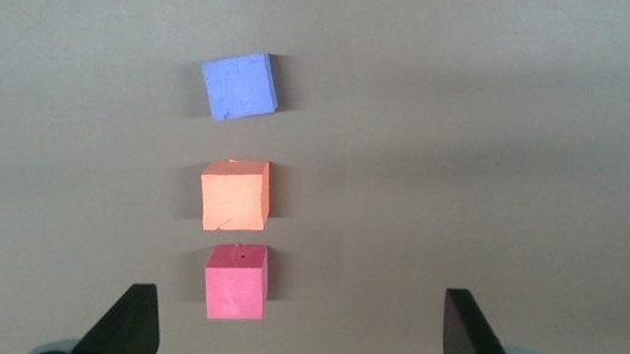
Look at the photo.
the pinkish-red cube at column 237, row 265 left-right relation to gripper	Left
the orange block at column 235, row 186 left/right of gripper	Left
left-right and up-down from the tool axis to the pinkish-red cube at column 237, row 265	Left: 9.2 cm and down: 11.1 cm
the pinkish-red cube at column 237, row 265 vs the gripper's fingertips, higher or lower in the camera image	Higher
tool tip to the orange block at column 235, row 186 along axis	33.2 cm
